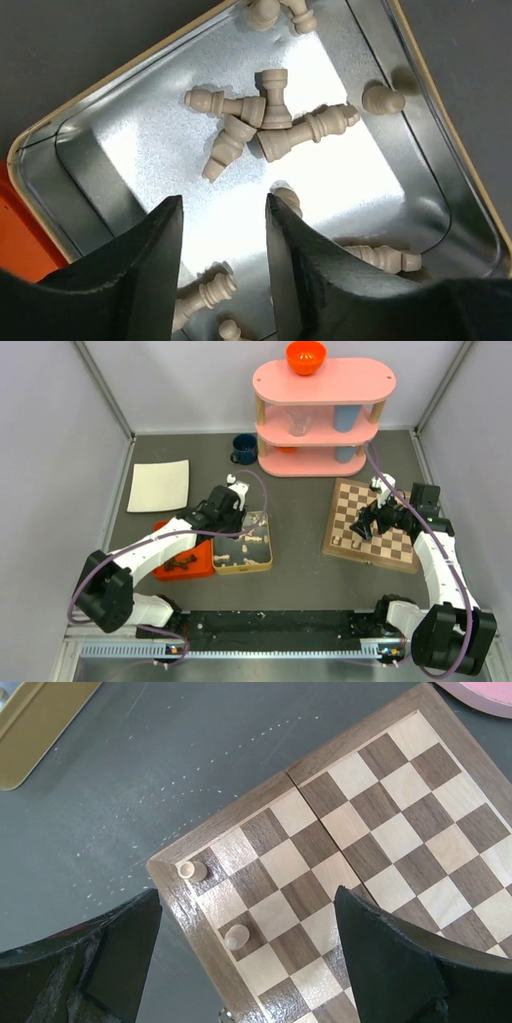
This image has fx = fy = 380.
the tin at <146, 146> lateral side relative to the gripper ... left
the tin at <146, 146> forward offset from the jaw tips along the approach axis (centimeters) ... 6.2
